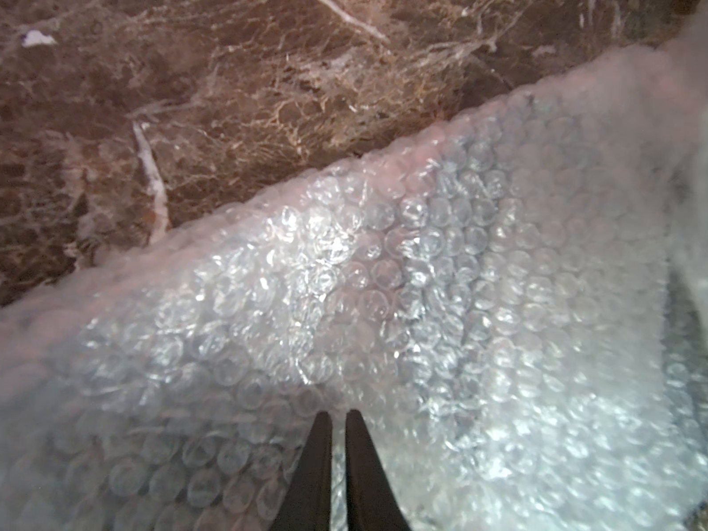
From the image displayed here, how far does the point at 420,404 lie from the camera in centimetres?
10.7

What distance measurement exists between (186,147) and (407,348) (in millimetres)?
104

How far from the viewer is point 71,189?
9.2 cm

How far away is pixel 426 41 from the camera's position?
0.453ft

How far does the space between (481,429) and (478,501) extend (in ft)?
0.075

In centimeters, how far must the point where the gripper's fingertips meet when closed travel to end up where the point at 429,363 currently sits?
3.7

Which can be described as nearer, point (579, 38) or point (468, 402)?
point (468, 402)

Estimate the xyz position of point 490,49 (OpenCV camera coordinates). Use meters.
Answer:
(0.066, -0.099, 0.147)

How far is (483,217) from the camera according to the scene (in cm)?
11.9

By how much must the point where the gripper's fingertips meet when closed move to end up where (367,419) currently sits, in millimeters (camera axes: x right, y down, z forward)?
(10, 1, 7)

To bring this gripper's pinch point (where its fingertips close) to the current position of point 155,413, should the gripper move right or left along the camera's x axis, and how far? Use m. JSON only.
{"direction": "left", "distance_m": 0.057}

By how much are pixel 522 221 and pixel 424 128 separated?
54 millimetres

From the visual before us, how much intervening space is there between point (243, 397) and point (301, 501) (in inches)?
1.73

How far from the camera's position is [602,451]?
110 mm

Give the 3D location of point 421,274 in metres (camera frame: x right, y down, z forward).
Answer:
(0.024, 0.003, 0.112)

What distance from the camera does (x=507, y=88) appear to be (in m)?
0.147

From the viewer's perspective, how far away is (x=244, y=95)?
0.112 metres

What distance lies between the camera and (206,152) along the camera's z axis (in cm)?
10.5

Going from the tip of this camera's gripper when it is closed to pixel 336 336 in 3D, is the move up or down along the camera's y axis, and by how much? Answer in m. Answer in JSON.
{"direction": "up", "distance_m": 0.025}

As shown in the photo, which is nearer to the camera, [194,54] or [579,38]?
[194,54]

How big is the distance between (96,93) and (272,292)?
0.090 m

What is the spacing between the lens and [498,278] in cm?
11.5

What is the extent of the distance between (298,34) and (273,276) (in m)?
0.096

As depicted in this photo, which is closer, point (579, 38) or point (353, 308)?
point (353, 308)

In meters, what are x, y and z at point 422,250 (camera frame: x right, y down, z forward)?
(0.025, -0.006, 0.113)
